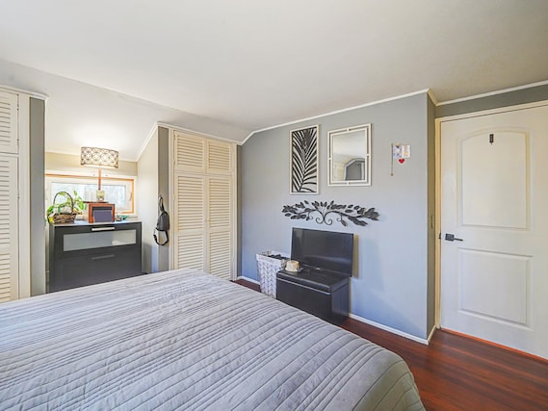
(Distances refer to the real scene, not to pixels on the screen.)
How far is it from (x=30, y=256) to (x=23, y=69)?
5.03 ft

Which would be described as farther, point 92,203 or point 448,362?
point 92,203

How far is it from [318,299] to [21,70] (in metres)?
3.25

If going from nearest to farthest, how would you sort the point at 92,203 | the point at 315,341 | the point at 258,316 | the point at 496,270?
1. the point at 315,341
2. the point at 258,316
3. the point at 496,270
4. the point at 92,203

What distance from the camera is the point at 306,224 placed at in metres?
3.19

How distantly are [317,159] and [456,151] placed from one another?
1383 millimetres

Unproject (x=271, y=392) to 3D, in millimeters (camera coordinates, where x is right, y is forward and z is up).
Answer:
(-12, 838, -631)

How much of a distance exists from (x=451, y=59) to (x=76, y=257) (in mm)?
3763

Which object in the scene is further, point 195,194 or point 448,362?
point 195,194

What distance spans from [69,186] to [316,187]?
3.11 m

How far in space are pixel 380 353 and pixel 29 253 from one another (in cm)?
278

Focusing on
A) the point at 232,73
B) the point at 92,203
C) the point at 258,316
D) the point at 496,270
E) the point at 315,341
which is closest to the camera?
the point at 315,341

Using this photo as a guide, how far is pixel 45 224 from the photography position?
93.5 inches

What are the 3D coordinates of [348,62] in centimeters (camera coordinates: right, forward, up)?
(54, 185, 106)

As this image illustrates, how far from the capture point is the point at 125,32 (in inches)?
58.0

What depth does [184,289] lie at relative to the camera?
172 cm

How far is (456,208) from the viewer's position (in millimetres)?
2538

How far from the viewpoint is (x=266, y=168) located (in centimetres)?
364

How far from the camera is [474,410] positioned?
5.31ft

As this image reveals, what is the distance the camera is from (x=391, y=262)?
8.35 feet

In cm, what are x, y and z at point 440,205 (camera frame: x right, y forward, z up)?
(171, 262, 0)

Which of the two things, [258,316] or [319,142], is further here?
[319,142]

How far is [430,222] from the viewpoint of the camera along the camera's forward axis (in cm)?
242
